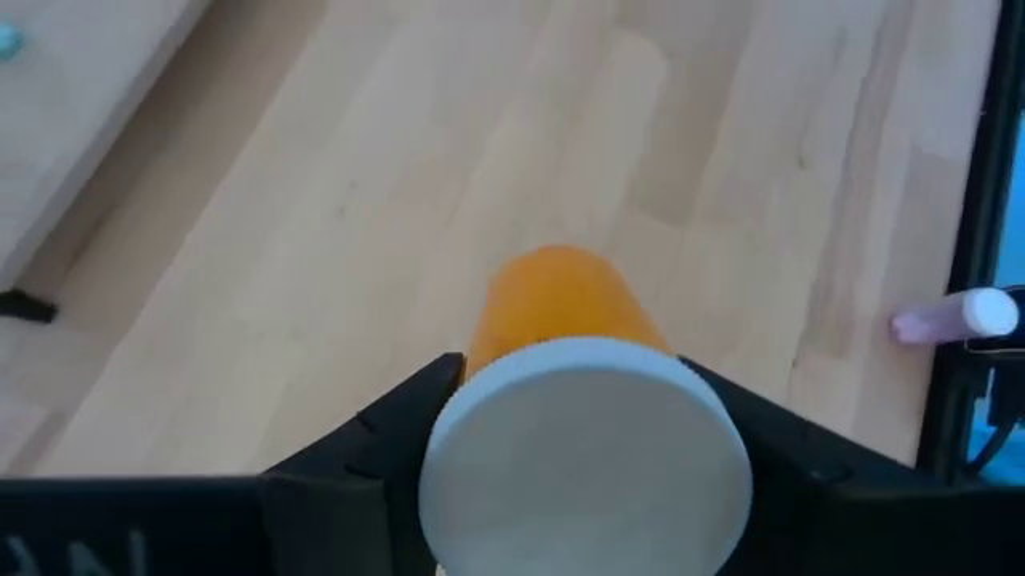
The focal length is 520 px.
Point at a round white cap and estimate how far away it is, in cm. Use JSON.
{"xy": [585, 477], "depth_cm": 6.7}
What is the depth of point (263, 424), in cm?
28.9
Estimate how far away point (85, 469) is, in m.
0.274
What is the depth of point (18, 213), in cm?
25.7
